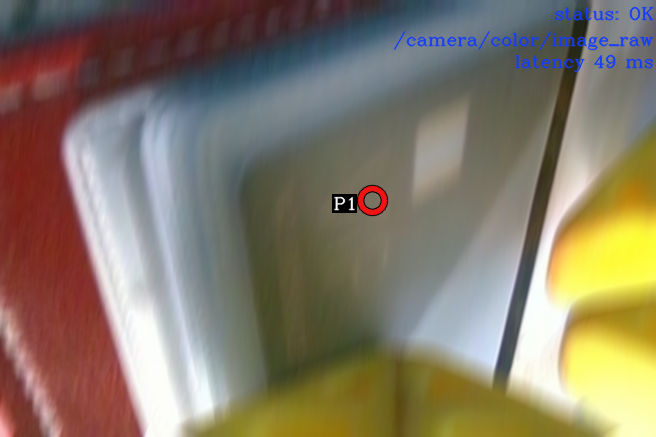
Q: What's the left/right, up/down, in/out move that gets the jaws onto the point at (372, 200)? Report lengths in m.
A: Left by 0.003 meters, up by 0.033 meters and back by 0.003 meters
